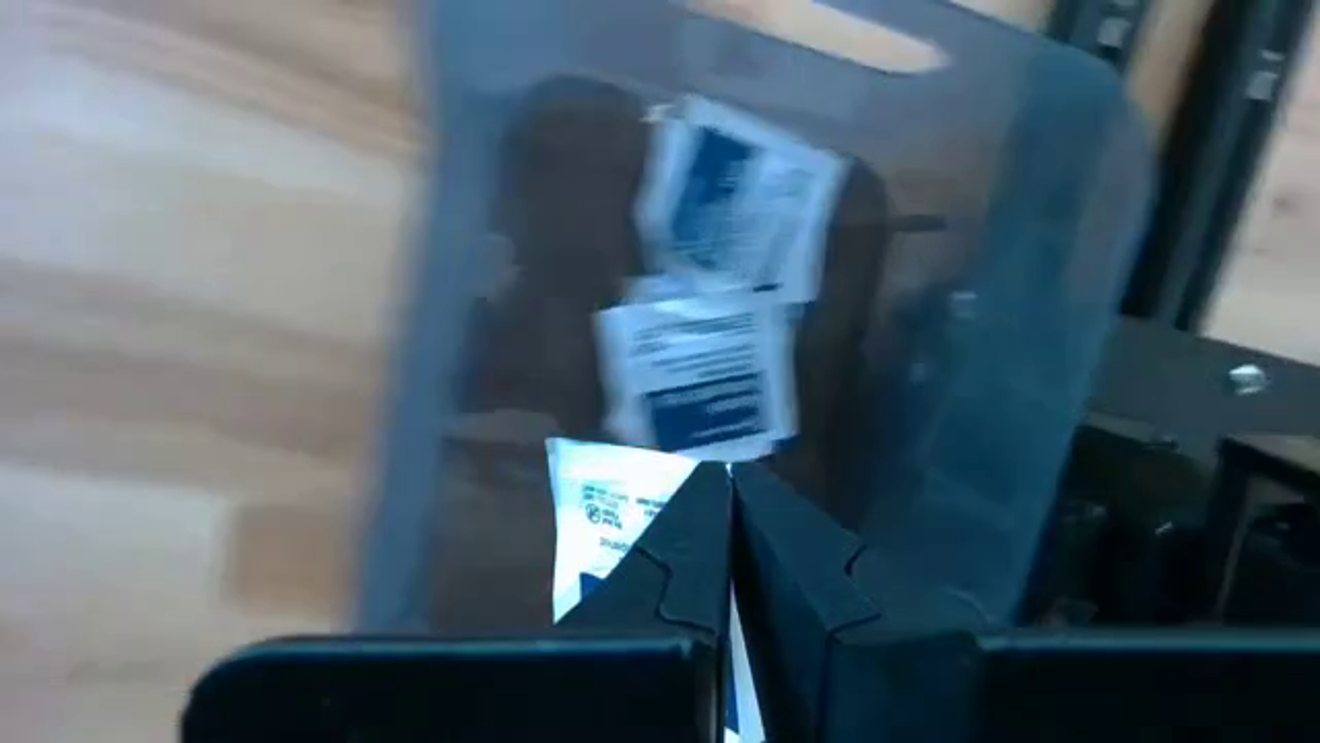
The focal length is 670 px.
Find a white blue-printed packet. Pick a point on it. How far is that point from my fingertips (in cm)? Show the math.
Where the fingertips would meet: at (738, 487), depth ≈ 10.9 cm
White blue-printed packet: at (739, 186), depth ≈ 19.6 cm
Forward = object depth - fingertip depth = 19.6 - 10.9 = 8.7 cm
Right of the fingertips ≈ 0.9 cm
Down from the fingertips ≈ -7.4 cm
Total distance = sqrt(forward^2 + right^2 + down^2) = sqrt(8.7^2 + 0.9^2 + (-7.4)^2) = 11.5 cm
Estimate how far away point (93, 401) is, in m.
0.18
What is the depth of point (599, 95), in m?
0.19
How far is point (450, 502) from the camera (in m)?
0.20
